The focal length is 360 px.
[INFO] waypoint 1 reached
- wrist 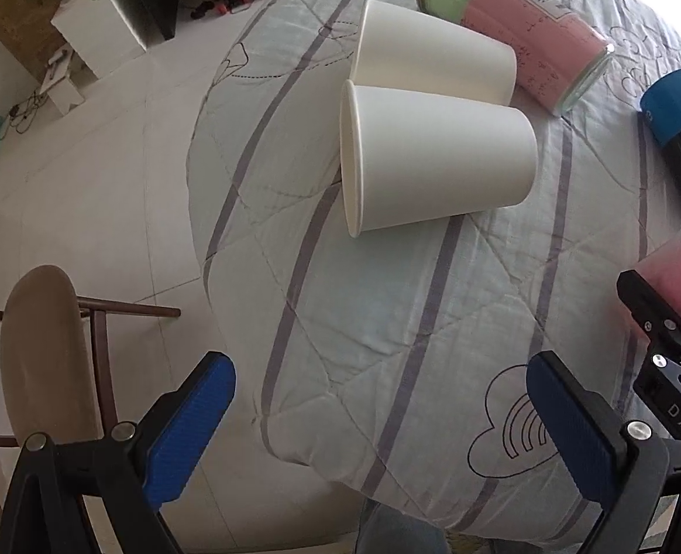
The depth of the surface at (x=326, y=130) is 8 inches.
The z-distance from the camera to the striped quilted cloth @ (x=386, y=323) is 7 inches.
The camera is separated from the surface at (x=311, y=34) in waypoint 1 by 9 inches.
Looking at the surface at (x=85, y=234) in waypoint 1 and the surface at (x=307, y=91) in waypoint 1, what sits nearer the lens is the surface at (x=307, y=91) in waypoint 1.
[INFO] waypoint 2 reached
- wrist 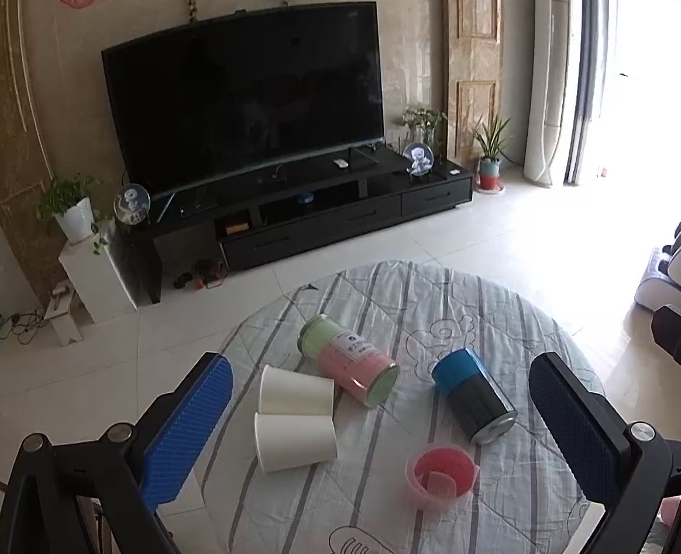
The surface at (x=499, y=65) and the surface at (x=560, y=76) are 18 inches apart.
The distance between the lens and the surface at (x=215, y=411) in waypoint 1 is 4 inches.
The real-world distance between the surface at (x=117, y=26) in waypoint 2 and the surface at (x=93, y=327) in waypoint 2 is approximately 63 inches.
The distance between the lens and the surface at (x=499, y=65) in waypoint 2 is 81 inches.
